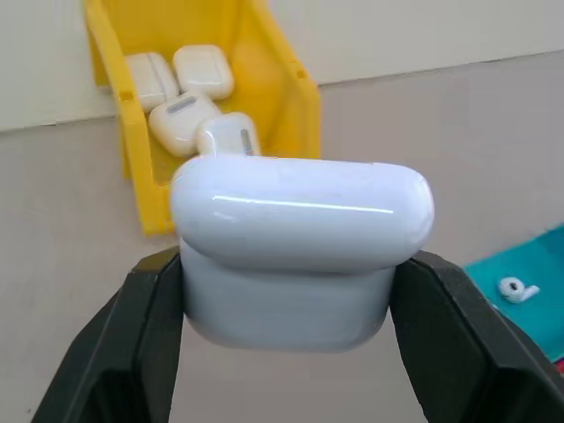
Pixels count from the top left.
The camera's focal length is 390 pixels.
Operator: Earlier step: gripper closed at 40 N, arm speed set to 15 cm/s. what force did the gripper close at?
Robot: 40 N
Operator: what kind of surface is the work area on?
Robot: It's a plain, light greyish-beige flat surface.
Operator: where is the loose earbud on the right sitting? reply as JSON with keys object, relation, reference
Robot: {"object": "white earbud", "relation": "in", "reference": "teal tray"}
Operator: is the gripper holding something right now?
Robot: yes, a white object
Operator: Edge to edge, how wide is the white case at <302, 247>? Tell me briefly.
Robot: roughly 5 centimeters
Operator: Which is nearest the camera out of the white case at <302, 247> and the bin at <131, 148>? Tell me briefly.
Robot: the white case
